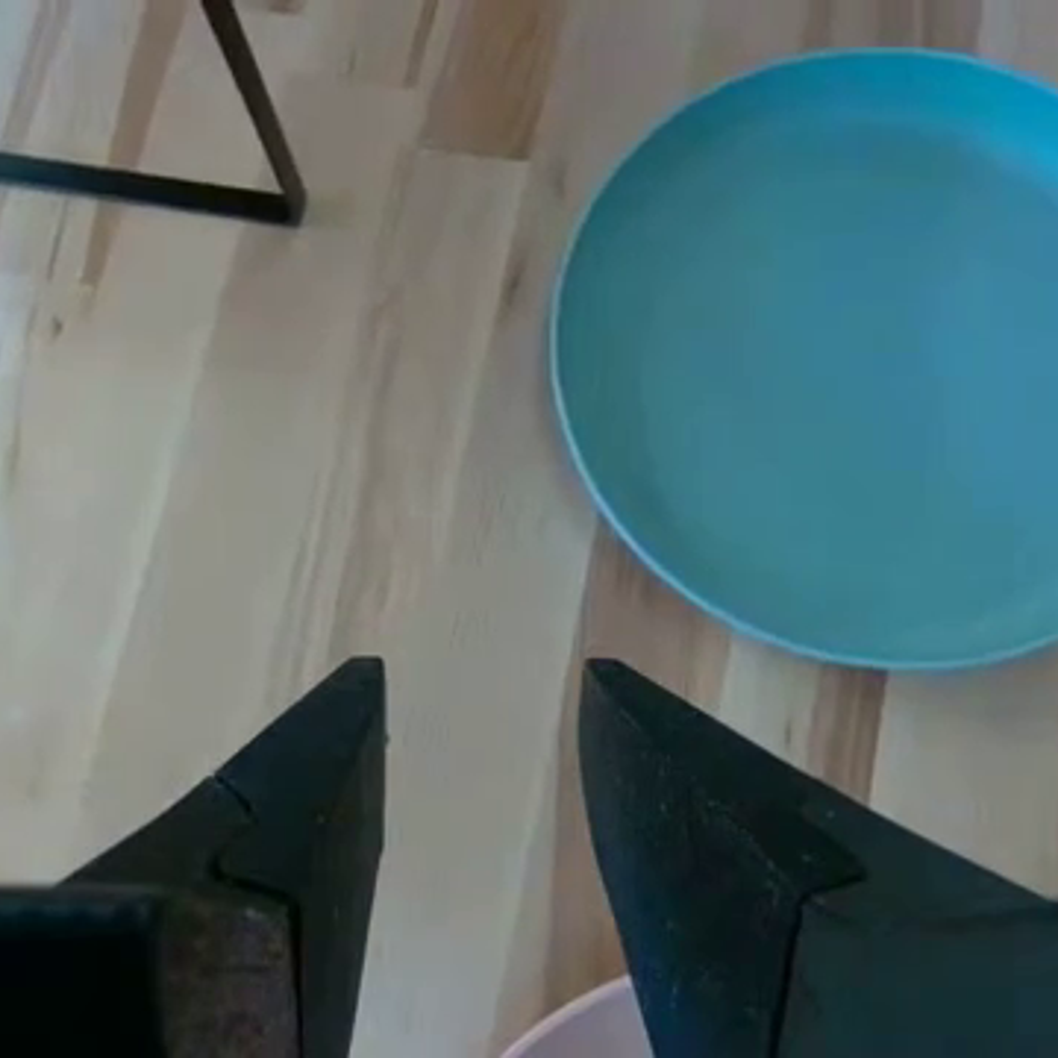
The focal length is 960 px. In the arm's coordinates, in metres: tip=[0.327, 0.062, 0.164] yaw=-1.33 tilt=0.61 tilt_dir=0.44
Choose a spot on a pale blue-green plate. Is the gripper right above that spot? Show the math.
Pale blue-green plate: pixel (903, 327)
Going straight down, the gripper lands at: (532, 748)
Gap right in the picture ≈ 0.117 m
Gap up in the picture ≈ 0.124 m
Picture right, in the arm's axes = (cos(yaw), sin(yaw)) = (cos(-1.33), sin(-1.33)) = (0.238, -0.971)
Picture up, in the arm's axes = (-sin(yaw), cos(yaw)) = (0.971, 0.238)
Move = gap right * picture right + gap up * picture up = 0.117 * (0.238, -0.971) + 0.124 * (0.971, 0.238) = (0.148, -0.084) m
Goal = tip + move = (0.327, 0.062) + (0.148, -0.084) = (0.475, -0.022) m
Length of the move = sqrt(0.148^2 + (-0.084)^2) = 0.170 m
Lined up (within 0.02 m)? 0.170 >= 0.02, so no
